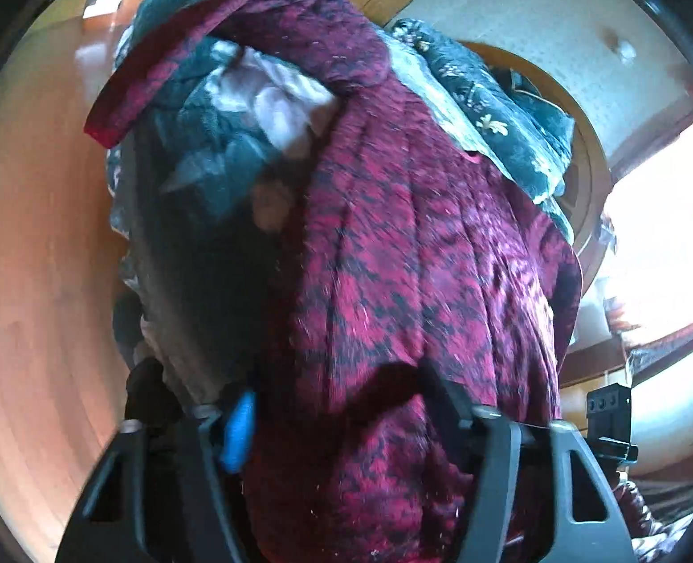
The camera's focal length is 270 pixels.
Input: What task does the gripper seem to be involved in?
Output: Arranging or folding a garment
Input: what is distance between the spot @ (204,171) and pixel (205,298)
Report lengths in millimetres.
Output: 73
Input: Who is nearer to the camera, pixel (515,98) or the pillow @ (515,127)?
Output: pillow @ (515,127)
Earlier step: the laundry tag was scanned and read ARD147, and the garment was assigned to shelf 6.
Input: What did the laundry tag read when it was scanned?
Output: ARD147
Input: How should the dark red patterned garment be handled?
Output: Grip an edge and lift gently
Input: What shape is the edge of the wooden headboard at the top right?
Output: The edge of the headboard is curved.
Input: What's the camera's distance to the spot @ (204,171) (millimetres)?
Output: 133
Input: Can you tell me which is farther away, pixel (205,298) or pixel (344,465)?
Output: pixel (205,298)
